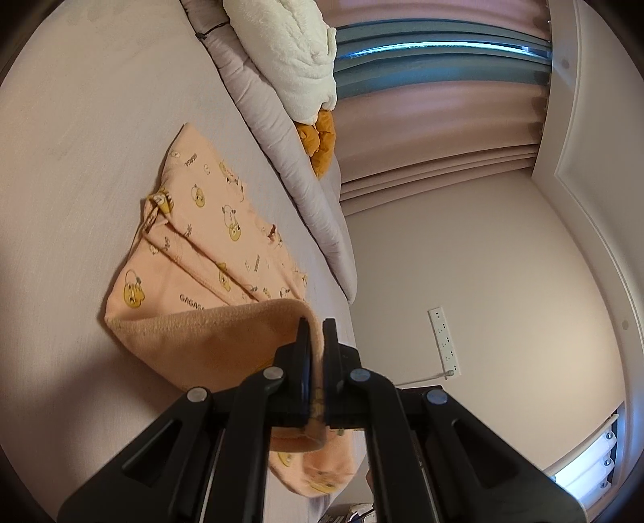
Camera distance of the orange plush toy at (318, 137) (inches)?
29.1in

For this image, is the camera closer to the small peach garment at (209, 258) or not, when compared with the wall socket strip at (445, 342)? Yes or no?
yes

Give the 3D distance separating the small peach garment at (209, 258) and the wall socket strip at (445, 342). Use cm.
134.3cm

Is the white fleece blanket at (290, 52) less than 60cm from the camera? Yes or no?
yes

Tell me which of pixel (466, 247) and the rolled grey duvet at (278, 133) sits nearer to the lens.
the rolled grey duvet at (278, 133)

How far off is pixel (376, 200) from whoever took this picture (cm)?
176.7cm

